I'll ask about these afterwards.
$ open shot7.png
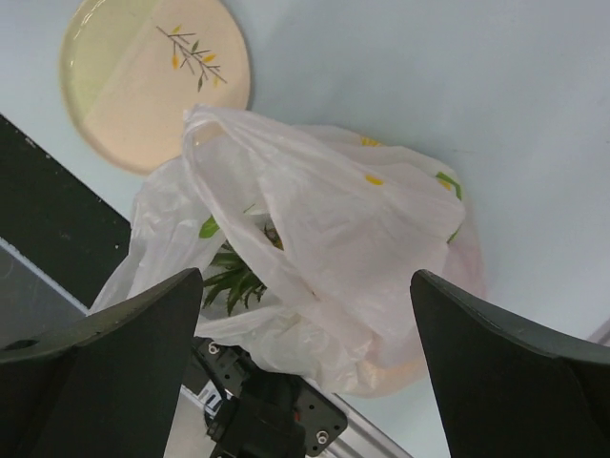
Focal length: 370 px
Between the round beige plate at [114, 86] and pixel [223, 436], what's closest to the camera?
Pixel [223, 436], it seems.

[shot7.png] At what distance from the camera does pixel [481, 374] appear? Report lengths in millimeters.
89 mm.

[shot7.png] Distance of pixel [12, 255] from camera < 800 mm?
Yes.

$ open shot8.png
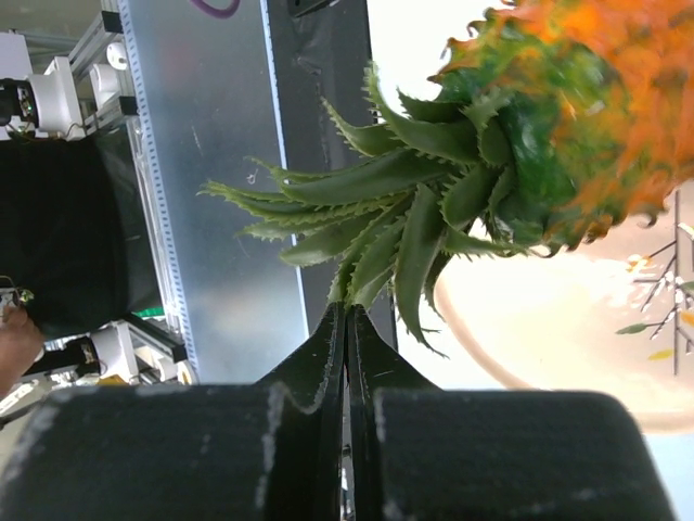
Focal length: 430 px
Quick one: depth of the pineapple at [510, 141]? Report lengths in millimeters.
140 mm, roughly.

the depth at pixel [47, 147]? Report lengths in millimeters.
814 mm.

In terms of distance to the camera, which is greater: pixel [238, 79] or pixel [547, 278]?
It's pixel [238, 79].

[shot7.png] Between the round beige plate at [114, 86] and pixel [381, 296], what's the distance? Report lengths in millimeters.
368 mm

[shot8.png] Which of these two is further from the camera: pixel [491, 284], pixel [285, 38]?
It's pixel [285, 38].

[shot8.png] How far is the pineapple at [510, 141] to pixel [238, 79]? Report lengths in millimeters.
~382 mm

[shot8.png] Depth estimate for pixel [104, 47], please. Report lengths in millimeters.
I'd estimate 677 mm.

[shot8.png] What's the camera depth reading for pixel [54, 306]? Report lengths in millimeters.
Estimated at 822 mm.

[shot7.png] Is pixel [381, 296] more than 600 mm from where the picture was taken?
No.

